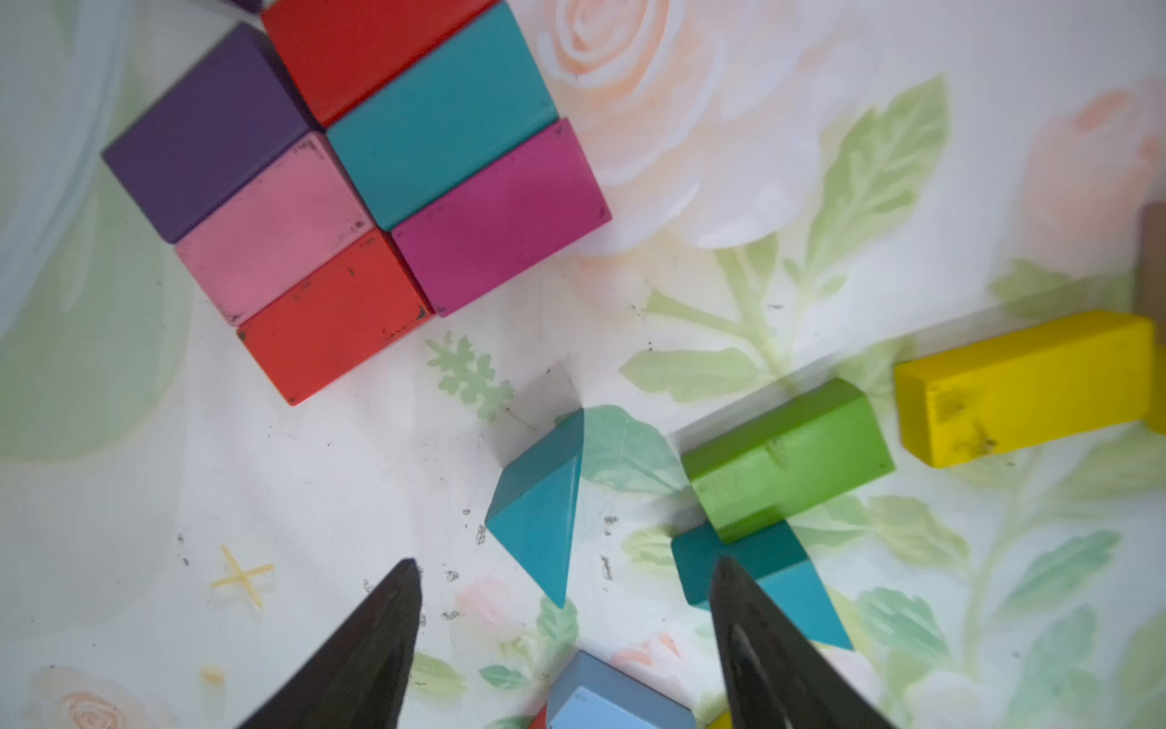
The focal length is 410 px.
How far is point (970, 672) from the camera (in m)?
0.168
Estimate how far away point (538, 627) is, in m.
0.177
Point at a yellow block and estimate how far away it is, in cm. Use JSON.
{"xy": [1029, 384], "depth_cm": 12.1}
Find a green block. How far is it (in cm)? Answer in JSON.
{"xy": [789, 460], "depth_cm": 13.3}
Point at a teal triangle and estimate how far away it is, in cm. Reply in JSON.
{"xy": [543, 510], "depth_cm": 12.6}
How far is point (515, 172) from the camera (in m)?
0.115
